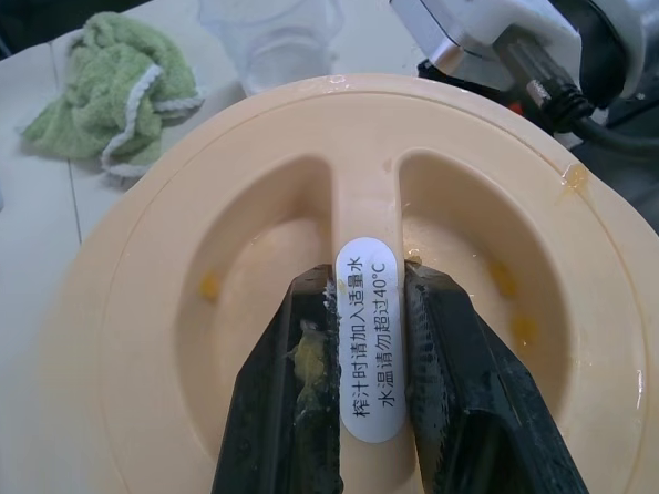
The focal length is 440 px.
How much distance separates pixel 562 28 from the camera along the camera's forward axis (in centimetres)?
15.2

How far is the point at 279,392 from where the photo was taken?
6.1cm

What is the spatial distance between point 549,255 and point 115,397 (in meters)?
0.103

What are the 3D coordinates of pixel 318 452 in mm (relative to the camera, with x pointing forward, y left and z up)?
(61, 2, -29)

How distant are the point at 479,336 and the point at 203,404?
2.60 inches

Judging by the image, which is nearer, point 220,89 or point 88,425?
point 88,425

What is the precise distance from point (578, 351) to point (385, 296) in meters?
0.043

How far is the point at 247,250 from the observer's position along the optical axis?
12.2cm

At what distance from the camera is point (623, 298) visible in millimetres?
96

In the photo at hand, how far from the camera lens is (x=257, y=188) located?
11.4cm

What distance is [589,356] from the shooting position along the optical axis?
0.303ft

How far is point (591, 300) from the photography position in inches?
3.81

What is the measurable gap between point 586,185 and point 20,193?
0.452m

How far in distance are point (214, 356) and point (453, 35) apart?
0.432 feet

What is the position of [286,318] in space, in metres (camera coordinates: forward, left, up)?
(0.073, 0.007, -0.012)

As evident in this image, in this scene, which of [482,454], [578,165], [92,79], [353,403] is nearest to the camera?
[482,454]

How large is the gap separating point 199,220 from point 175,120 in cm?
33.0

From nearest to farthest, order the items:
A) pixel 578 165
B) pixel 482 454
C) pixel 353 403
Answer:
pixel 482 454 → pixel 353 403 → pixel 578 165

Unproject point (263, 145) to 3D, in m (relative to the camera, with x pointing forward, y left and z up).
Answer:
(0.115, 0.018, 0.027)

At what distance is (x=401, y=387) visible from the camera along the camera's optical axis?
0.084m

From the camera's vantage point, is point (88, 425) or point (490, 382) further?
point (88, 425)

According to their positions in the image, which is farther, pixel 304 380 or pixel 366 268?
pixel 366 268

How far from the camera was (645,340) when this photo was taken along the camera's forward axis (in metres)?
0.091
